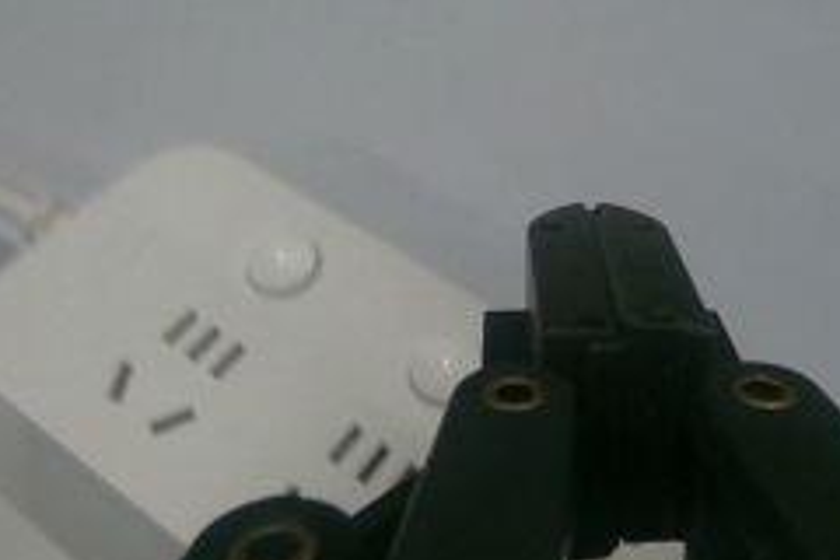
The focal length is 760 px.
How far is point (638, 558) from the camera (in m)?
0.113
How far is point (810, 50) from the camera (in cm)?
25.7
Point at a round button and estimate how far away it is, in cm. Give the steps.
Position in the image: (281, 264)
Edges: (246, 266), (320, 266)
Size in the image = 320 − 246 = 74 px
True size ≈ 1.5 cm
Depth = focal length × true size / size in the image = 760 × 1.5 / 74 = 15.4 cm
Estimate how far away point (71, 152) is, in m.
0.211
